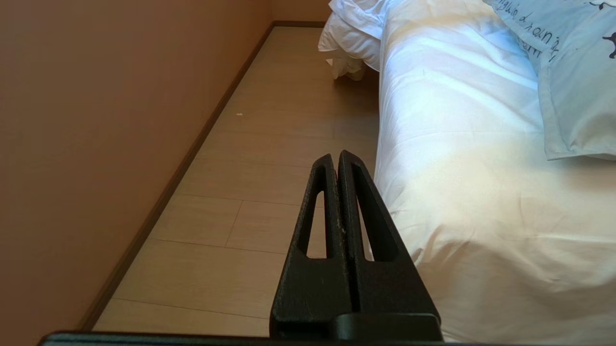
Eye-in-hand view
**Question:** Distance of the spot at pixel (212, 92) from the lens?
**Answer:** ~1434 millimetres

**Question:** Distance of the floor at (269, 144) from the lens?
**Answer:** ~1366 millimetres

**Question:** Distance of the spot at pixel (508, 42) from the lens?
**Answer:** ~649 millimetres

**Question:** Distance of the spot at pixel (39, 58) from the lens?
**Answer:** ~640 millimetres

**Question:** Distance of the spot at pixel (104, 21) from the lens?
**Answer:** ~799 millimetres

